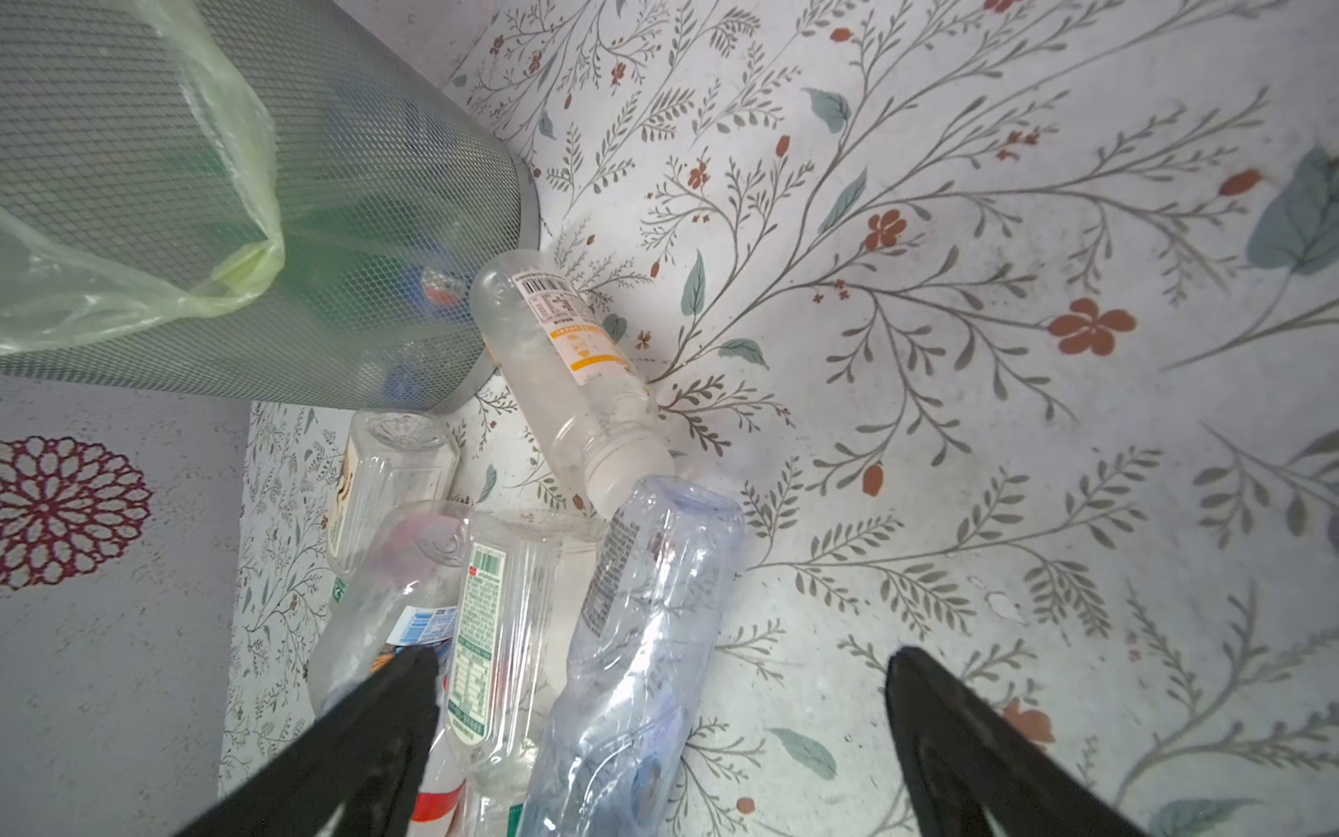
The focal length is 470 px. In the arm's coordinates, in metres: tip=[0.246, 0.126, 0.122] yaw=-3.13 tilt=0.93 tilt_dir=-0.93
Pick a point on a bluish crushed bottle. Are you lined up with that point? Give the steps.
Bluish crushed bottle: at (653, 616)
Where the gripper would land if it went straight down: (838, 606)
Gap right in the image ~ -0.049 m
Gap up in the image ~ -0.001 m
Image right, in the arm's axes = (cos(yaw), sin(yaw)) = (cos(-3.13), sin(-3.13)) = (-1.000, -0.012)
Image up, in the arm's axes = (-sin(yaw), cos(yaw)) = (0.012, -1.000)
Move = gap right * image right + gap up * image up = -0.049 * (-1.000, -0.012) + (-0.001) * (0.012, -1.000) = (0.049, 0.002) m
Target = tip + move = (0.246, 0.126) + (0.049, 0.002) = (0.295, 0.128) m
Distance to move = sqrt(0.049**2 + 0.002**2) = 0.049 m
Lined up (within 0.02 m)? 0.049 >= 0.02, so no
